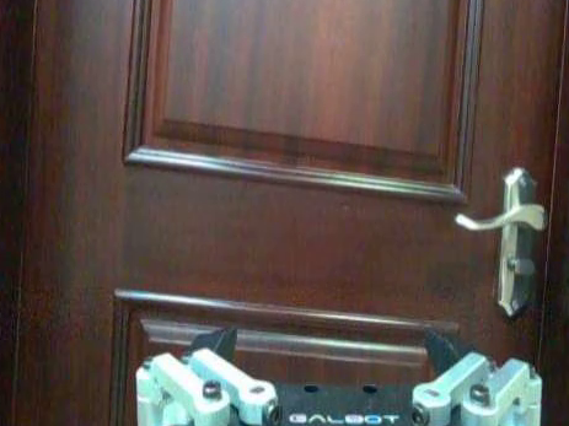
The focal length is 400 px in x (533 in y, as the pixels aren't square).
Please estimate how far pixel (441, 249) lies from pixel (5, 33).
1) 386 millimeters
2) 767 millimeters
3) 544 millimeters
3) 544 millimeters
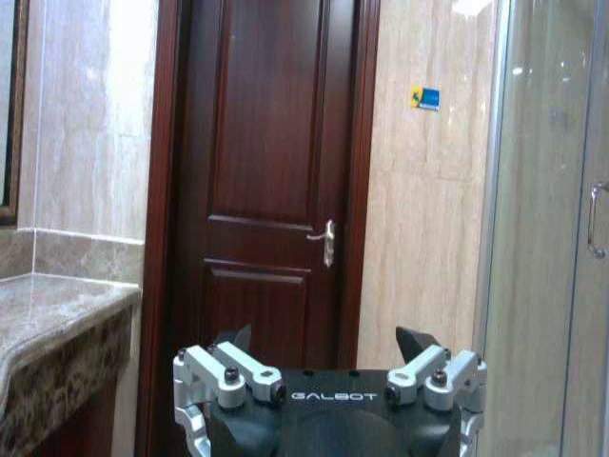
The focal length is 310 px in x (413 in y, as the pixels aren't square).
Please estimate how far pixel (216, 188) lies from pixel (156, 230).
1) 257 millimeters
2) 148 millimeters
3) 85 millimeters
1) 257 millimeters
